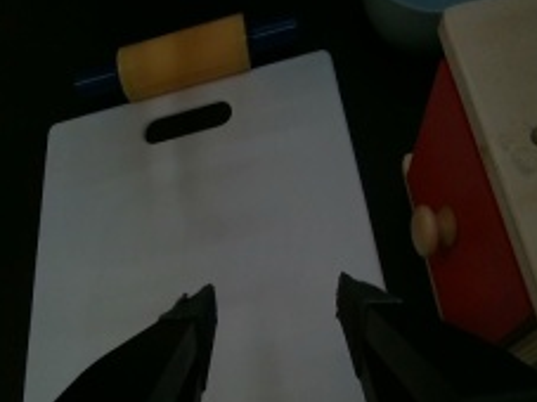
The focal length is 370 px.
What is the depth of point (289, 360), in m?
0.248
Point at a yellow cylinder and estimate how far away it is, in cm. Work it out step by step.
Location: (218, 48)
Edge pixels: (119, 76), (246, 40)
Size in pixels = sqrt((246 - 119)**2 + (76 - 40)**2) = 132 px
Physical size ~ 11.0 cm
Depth = focal length * physical size / size in pixels = 370 * 11.0 / 132 = 30.8 cm
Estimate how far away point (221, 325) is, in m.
0.262
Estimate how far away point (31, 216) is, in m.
0.317
